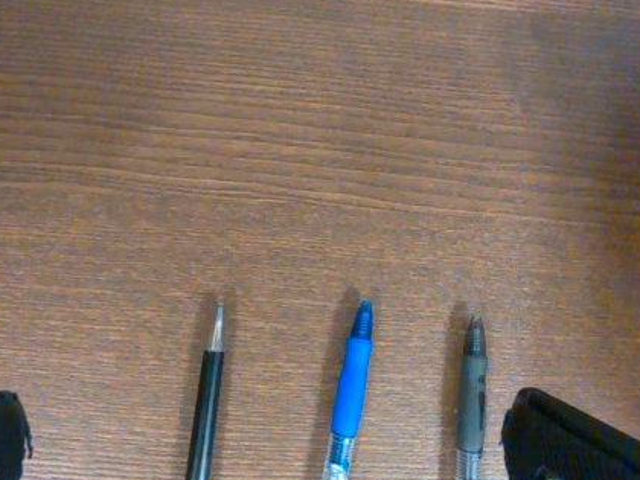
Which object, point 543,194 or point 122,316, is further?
point 543,194

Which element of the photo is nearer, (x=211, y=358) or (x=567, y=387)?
(x=211, y=358)

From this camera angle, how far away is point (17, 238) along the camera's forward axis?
20.8cm

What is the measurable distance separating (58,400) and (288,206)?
0.132m

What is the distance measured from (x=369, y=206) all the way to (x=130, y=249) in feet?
0.363

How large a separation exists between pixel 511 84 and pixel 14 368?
265 millimetres

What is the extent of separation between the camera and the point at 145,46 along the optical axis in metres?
0.227

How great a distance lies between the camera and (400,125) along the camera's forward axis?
23.9 cm

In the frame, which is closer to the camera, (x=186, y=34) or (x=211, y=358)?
(x=211, y=358)

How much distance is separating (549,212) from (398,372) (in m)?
0.104

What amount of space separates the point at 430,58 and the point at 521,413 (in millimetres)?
194

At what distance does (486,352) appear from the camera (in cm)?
23.1

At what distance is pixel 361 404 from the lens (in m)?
0.211

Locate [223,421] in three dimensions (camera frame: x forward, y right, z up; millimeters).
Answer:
(211, -42, -79)

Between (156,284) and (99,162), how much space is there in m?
0.062

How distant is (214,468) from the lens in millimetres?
208

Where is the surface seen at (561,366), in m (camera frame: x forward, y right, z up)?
(0.235, 0.109, -0.058)

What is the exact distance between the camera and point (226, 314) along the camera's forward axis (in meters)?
0.217

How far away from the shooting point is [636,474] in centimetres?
6.7

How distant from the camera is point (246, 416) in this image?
21.3cm

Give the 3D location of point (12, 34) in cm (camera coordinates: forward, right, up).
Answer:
(21.9, -14.5, 9.7)
